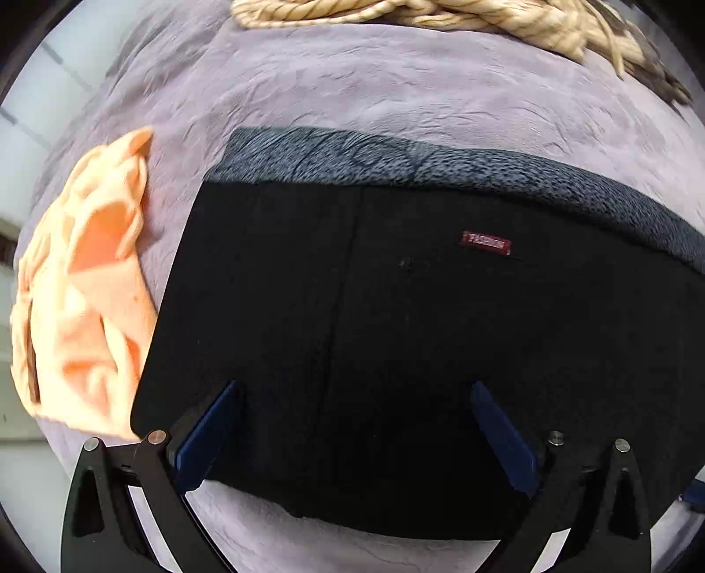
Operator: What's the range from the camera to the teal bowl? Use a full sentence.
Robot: The camera can't see the teal bowl from here.
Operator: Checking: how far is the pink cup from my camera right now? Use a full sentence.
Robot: I can't answer that: there isn't a pink cup in the photo.
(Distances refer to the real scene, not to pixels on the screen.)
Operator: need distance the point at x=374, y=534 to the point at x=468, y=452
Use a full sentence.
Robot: distance from the point at x=374, y=534 to the point at x=468, y=452 is roughly 6.7 cm
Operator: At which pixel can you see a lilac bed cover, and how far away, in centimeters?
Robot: x=396, y=97, 14.6 cm
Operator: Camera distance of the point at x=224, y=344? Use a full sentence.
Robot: The distance between the lens and the point at x=224, y=344 is 13.3 cm.
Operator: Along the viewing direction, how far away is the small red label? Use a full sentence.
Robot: Judging by eye, the small red label is 12.3 cm from the camera.
